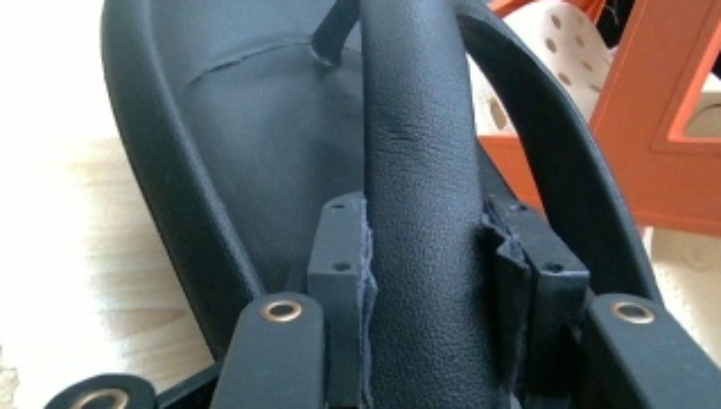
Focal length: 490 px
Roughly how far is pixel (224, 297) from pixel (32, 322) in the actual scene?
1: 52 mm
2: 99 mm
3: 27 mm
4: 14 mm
2

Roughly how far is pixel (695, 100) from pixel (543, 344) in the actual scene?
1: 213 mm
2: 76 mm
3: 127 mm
3

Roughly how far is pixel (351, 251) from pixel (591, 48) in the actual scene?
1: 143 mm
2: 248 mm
2

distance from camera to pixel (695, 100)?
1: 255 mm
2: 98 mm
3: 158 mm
3

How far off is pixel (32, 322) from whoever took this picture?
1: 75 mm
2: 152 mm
2

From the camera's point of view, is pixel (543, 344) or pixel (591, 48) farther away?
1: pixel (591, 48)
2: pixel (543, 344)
1

